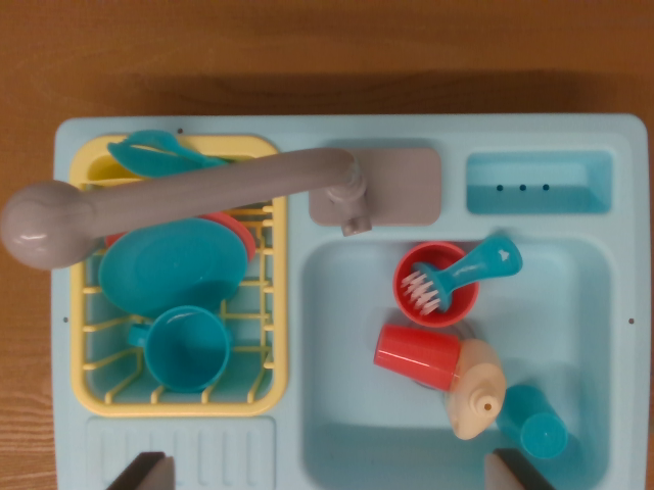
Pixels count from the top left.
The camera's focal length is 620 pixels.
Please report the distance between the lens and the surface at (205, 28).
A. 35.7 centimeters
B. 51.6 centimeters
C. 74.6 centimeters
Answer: B
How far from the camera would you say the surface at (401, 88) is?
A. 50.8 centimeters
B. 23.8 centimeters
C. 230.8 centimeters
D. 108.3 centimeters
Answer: A
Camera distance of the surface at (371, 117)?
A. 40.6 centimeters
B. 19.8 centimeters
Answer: A
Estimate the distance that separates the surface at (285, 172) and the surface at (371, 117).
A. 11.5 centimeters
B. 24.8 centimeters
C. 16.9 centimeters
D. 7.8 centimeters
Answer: C
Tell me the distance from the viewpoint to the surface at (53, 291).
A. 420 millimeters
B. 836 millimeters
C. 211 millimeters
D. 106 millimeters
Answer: A
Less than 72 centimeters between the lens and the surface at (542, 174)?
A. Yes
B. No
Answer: A
